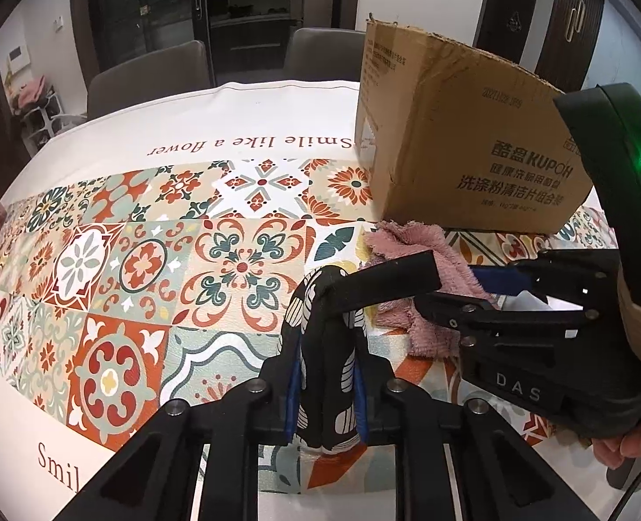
Q1. Could you estimate how far the spot at pixel x=482, y=110 is from the camera?
A1. roughly 12.2 cm

Q2. Between the spot at pixel x=481, y=282 and the spot at pixel x=520, y=183, how far is it?
A2. roughly 9.5 cm

Q3. I'd like the distance from the camera to the spot at pixel x=520, y=183.
A3. roughly 16.5 cm

Q4. how far away is the spot at pixel x=491, y=308 from the camera in this shot
A4. roughly 10.9 cm

Q5. Give me the depth of the spot at pixel x=368, y=229.
A5. roughly 21.6 cm

Q6. Tell me the distance from the viewpoint to the spot at pixel x=492, y=290.
A6. roughly 14.7 cm

